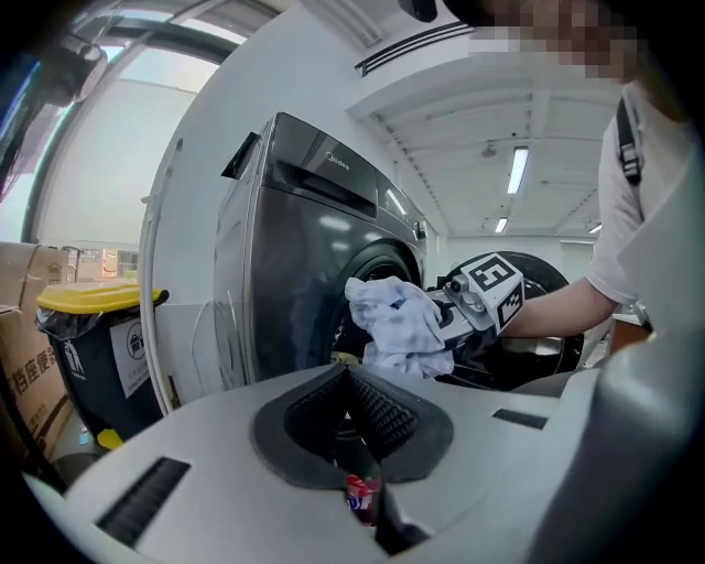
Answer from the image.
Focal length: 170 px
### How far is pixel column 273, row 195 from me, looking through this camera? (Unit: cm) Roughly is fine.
The depth is 16 cm.

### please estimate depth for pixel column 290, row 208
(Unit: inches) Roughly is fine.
7 in, roughly.

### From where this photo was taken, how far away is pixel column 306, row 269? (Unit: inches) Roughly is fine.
About 8 in from the camera.

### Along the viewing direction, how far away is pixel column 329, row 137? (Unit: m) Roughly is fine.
Looks like 0.21 m.

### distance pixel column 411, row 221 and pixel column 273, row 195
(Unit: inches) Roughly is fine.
I get 15 in.

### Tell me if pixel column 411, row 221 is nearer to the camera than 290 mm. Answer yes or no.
no

